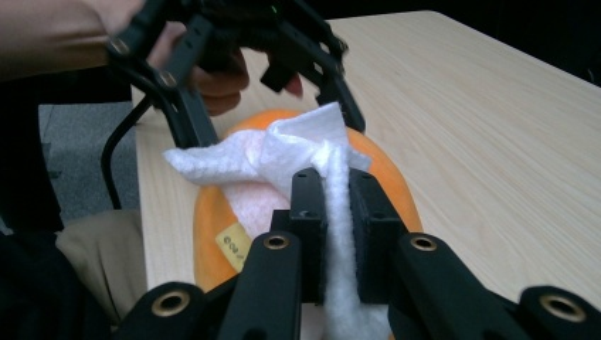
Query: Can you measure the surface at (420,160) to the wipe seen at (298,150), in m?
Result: ~0.225m
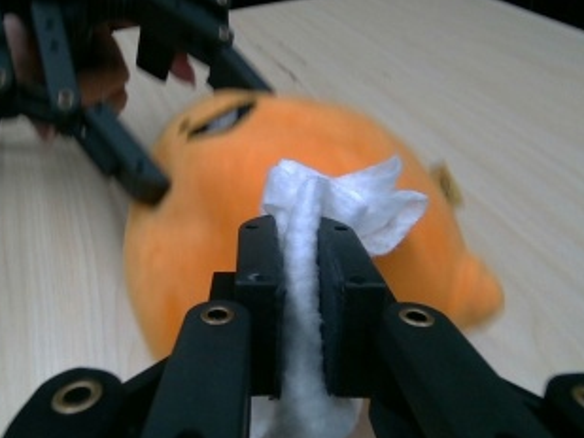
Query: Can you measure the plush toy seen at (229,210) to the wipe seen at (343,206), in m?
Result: ~0.038m
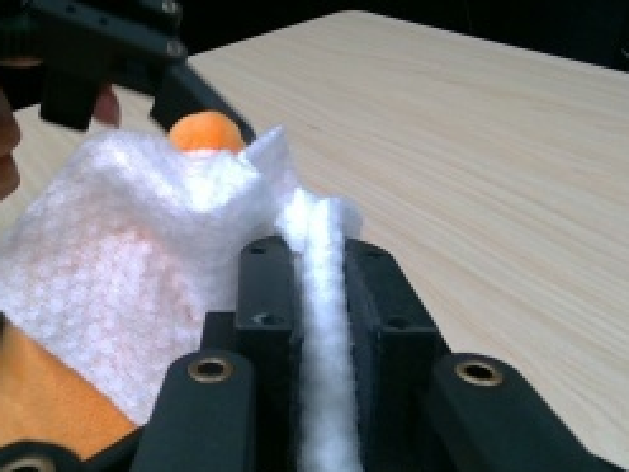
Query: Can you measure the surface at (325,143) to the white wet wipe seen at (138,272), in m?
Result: ~0.323m
